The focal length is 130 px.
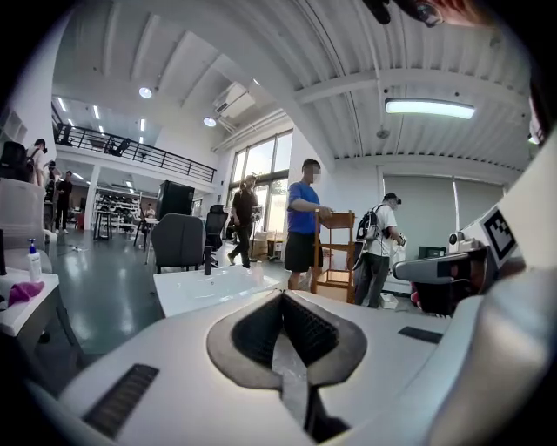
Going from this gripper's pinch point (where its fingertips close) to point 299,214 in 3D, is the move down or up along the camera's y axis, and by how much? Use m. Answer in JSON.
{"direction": "up", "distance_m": 0.144}

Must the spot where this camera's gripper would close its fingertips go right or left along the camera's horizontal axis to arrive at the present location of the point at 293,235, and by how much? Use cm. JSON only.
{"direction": "right", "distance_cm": 13.2}

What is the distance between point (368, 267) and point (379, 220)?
65.8 cm

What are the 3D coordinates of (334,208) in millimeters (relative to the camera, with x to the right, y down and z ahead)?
(1278, -362, 2920)

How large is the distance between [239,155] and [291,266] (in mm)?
6341

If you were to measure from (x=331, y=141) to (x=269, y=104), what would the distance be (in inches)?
149.02

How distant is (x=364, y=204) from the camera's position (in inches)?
100.26

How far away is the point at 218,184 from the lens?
5989 millimetres

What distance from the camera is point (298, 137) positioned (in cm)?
369.4

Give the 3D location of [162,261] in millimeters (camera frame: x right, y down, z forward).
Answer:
(-910, 292, 806)

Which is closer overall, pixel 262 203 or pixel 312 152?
pixel 312 152

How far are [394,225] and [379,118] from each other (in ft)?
5.48

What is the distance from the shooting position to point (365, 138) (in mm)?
1952

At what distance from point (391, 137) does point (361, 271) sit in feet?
7.73

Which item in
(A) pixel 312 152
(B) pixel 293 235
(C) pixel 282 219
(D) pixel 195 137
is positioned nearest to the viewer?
(B) pixel 293 235

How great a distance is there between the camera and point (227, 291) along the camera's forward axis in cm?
73.2

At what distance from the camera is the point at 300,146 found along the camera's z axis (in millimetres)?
3606

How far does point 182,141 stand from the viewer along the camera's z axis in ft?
15.66

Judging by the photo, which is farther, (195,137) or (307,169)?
(195,137)

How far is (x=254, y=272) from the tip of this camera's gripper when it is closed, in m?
0.77

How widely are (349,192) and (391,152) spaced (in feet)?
4.24

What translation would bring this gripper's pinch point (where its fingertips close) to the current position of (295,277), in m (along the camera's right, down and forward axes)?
(0.163, 0.520, 1.247)

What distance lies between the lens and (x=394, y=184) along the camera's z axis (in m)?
2.30

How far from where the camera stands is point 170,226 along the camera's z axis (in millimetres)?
819

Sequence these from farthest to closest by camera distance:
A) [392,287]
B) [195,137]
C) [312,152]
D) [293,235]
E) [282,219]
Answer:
[195,137] → [282,219] → [312,152] → [392,287] → [293,235]

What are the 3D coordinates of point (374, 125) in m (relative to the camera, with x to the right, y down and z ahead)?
(1.566, -1.637, 1.584)

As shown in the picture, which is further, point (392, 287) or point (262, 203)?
point (262, 203)
